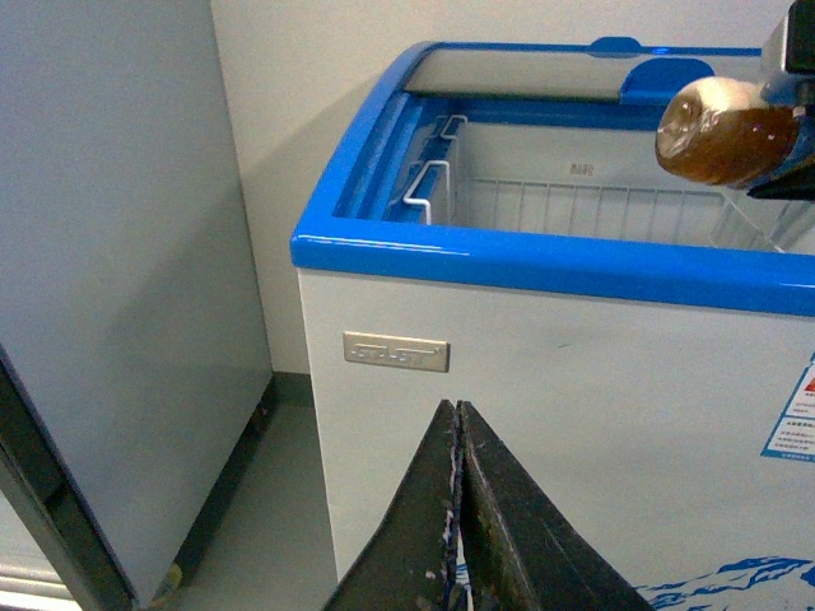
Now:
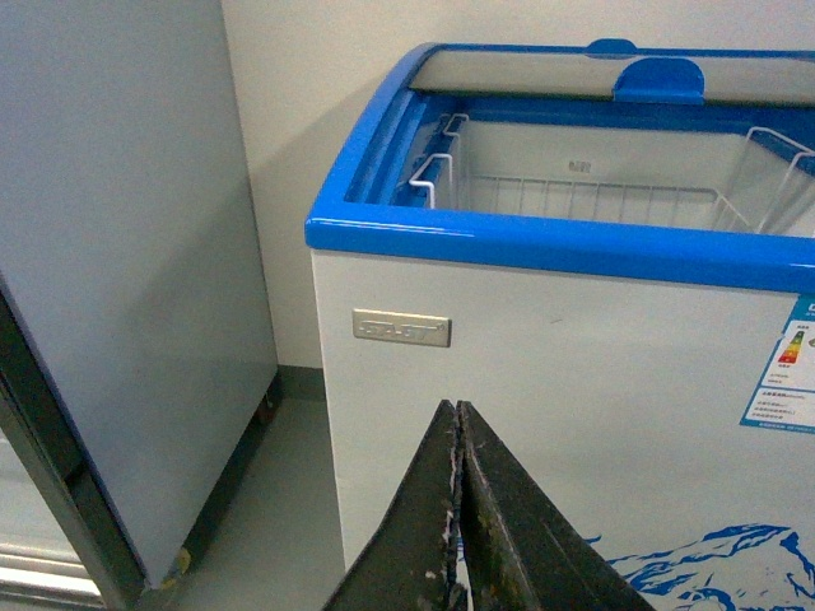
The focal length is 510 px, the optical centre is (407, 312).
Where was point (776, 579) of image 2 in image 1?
out of view
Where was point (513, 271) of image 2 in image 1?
[516, 293]
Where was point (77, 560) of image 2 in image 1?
[59, 581]
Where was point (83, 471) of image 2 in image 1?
[64, 491]
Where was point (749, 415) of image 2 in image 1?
[771, 446]
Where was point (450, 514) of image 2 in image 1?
on the gripper
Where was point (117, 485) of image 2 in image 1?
[102, 504]
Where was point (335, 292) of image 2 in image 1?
[323, 313]
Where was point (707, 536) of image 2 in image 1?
[722, 568]
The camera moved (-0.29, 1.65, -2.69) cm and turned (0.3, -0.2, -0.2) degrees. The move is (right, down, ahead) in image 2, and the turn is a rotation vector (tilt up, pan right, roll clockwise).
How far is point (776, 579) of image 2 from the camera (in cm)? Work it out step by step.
Match in image 1: out of view, so can't triangulate
Depth ≈ 43.1 cm
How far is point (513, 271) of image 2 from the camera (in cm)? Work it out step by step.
Match in image 1: (516, 293)
Lens distortion: small
Without the rotation = (516, 293) rotated by (-0.3, 0.2, 0.2) degrees = (518, 296)
Shift in y = 296 − 271 = 25 px
Pixels from centre = 296 − 312 = -16 px
Depth = (focal length × move down − pixels from centre × move ahead) / shift = (510 × 1.65 − (-16) × (-2.69)) / 25 = (841.5 − 43.04) / 25 = 798.46 / 25 = 31.9 cm
